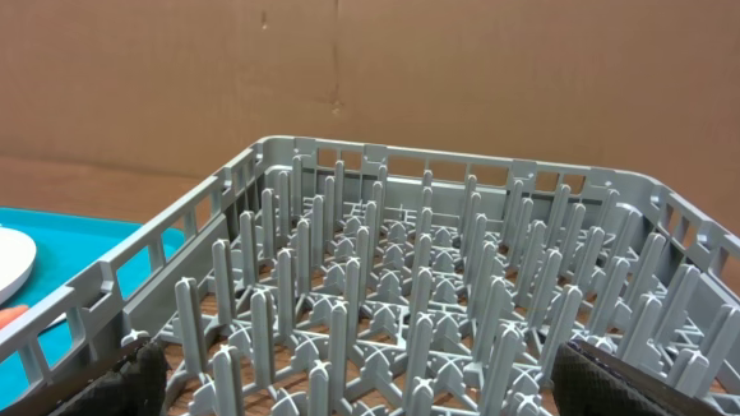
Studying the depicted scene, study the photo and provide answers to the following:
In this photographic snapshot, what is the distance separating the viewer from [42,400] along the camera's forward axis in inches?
2.45

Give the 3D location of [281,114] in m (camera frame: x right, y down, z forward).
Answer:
(-0.129, -0.136, 0.600)

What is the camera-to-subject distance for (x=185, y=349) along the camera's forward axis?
0.953 ft

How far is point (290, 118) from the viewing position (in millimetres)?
599

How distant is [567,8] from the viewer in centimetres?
49.7

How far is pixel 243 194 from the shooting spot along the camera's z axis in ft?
1.407

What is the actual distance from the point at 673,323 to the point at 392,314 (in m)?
0.206

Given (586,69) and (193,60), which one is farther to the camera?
(193,60)

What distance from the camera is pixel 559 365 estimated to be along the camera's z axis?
0.094 meters

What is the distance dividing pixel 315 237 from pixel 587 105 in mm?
386

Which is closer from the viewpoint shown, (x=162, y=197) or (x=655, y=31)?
(x=655, y=31)

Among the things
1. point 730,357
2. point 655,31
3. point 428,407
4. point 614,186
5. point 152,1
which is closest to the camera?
point 428,407

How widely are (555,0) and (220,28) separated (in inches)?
17.08

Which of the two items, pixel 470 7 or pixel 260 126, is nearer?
pixel 470 7

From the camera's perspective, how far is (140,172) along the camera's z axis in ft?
2.205

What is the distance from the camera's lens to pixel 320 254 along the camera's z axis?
16.97 inches

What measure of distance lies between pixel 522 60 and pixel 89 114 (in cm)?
65.6

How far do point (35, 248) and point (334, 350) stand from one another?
1.074ft

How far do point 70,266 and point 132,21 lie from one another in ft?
1.215

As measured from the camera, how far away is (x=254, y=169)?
1.526 feet

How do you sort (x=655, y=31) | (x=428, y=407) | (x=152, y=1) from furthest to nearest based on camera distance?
1. (x=152, y=1)
2. (x=655, y=31)
3. (x=428, y=407)

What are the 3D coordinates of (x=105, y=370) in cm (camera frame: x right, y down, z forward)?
(-4.8, 3.0, 7.3)

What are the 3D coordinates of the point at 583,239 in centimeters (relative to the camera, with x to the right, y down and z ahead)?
(22.6, 3.3, 44.3)
